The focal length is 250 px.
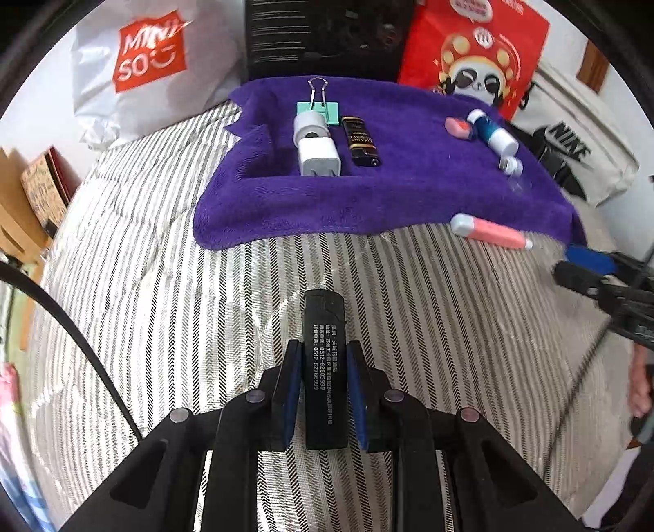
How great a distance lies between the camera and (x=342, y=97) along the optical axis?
0.236 meters

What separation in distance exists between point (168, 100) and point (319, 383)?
0.316m

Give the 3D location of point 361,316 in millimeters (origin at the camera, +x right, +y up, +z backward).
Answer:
(22, -18, -138)

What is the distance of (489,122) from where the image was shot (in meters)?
0.219

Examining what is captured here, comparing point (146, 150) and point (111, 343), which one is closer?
point (111, 343)

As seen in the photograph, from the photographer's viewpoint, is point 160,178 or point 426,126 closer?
point 160,178

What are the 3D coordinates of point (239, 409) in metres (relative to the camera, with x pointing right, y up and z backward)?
(-0.027, -0.040, -0.070)

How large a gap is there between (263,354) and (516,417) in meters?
0.166

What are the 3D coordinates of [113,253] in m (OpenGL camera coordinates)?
(-0.165, 0.024, -0.146)

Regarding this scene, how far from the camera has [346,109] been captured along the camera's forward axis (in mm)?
236

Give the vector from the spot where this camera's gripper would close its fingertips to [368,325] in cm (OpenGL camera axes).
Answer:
(2.5, 1.2, -0.5)

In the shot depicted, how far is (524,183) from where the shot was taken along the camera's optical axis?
21.3cm

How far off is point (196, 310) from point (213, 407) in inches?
2.20

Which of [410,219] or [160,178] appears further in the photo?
[160,178]

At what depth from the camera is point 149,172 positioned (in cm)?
18.7

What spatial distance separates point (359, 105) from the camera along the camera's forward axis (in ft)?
0.792

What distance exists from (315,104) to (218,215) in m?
0.162

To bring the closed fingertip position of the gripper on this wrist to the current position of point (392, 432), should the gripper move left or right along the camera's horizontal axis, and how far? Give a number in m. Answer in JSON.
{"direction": "right", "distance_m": 0.022}

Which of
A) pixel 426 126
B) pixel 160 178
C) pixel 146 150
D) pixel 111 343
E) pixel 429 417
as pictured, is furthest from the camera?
pixel 426 126

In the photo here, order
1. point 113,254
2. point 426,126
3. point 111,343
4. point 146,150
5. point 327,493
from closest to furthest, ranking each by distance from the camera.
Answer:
point 327,493 < point 111,343 < point 113,254 < point 146,150 < point 426,126

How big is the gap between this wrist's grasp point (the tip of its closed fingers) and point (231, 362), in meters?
0.049

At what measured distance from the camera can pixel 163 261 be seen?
5.73 inches

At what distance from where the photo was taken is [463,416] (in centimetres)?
6.3

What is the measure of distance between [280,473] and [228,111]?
34.9 centimetres

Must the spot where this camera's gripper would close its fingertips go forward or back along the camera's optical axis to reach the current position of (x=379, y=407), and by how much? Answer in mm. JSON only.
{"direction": "back", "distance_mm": 57}

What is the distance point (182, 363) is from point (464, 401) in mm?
161

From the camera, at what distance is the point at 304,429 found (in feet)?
0.356
